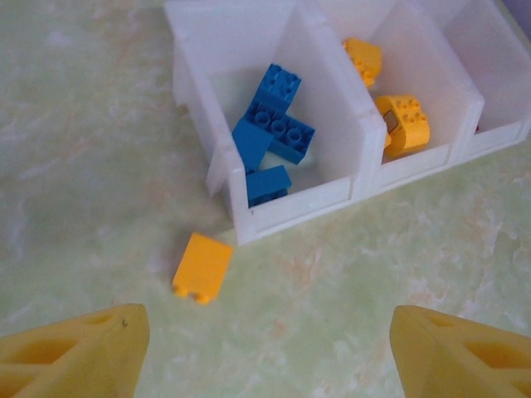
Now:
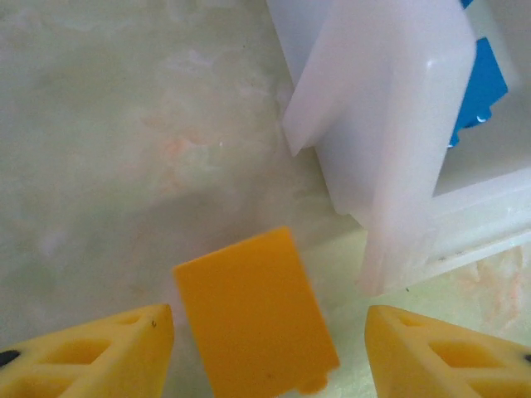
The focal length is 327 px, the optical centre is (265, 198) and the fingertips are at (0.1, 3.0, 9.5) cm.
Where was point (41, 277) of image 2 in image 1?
[97, 245]
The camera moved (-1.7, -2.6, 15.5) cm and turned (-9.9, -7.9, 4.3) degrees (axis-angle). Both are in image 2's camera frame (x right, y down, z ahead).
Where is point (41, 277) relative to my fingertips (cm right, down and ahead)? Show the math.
In image 1: (97, 245)
Lens distortion: small
Corrected for the turn = (97, 245) rotated by (9.9, 7.9, -4.3) degrees = (154, 197)
Parallax in x = 154 − 41 = 113 px
Pixels from centre = 154 − 265 = -111 px
Depth = (focal length × move right − pixels from centre × move ahead) / parallax = (327 × (-1.7) − (-111) × 15.5) / 113 = (-555.9 − (-1720.5)) / 113 = 1164.6 / 113 = 10.3 cm
Right of the camera = (x − centre x) × depth / focal length = (41 − 265) × 10.3 / 327 = -7.1 cm
Down from the camera = (y − centre y) × depth / focal length = (277 − 198) × 10.3 / 327 = 2.5 cm
From the fingertips = (right, down, depth) − fingertips = (-7.1, 2.5, 10.3) − (0.1, 3.0, 9.5) = (-7.2, -0.5, 0.8) cm
Between the fingers? no
